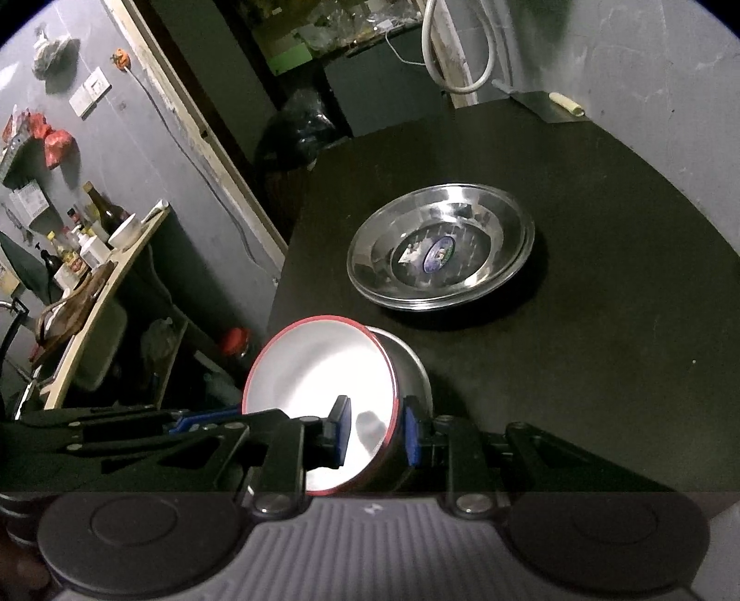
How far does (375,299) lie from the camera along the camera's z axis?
26.1 cm

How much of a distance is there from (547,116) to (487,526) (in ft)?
1.919

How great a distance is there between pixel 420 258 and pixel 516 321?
4.25 inches

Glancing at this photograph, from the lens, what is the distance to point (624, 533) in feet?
0.123

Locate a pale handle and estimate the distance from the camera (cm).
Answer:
(568,105), 40.9 cm

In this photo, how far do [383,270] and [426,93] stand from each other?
42.55 inches

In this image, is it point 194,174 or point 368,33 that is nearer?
point 194,174

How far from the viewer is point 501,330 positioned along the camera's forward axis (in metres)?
0.239

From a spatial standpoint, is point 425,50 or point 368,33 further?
point 368,33

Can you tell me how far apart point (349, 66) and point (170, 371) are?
4.064ft

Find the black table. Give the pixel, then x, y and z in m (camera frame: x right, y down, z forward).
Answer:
(601, 323), at (0.163, 0.003, 0.207)

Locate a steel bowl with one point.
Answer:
(411,370)

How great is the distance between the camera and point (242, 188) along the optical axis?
96.2cm

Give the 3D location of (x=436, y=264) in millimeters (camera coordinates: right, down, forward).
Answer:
(54, -49, 295)

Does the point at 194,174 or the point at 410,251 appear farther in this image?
the point at 194,174

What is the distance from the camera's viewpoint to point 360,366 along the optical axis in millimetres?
174

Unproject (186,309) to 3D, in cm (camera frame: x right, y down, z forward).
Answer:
(-73.9, -4.0, 119.6)

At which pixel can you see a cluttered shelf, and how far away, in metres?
[93,249], 0.875 metres

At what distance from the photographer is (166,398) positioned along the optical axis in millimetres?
996

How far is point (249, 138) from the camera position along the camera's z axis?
1.637m

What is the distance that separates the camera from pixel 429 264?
0.296 meters
